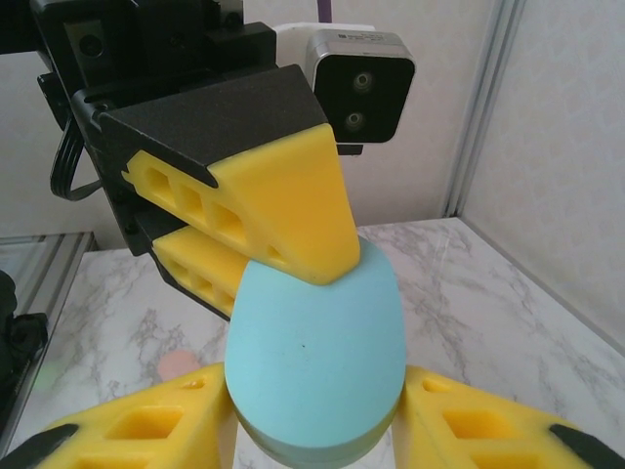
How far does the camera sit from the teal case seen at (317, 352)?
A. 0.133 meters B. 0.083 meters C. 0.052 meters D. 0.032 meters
B
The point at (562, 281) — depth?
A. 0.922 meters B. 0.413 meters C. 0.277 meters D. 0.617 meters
D
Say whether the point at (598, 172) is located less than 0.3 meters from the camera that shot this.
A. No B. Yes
A
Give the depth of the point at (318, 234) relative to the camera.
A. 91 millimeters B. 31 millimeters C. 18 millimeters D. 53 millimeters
A
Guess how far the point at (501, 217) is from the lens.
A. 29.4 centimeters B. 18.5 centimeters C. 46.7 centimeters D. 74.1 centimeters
D
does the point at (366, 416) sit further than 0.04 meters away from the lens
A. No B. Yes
B
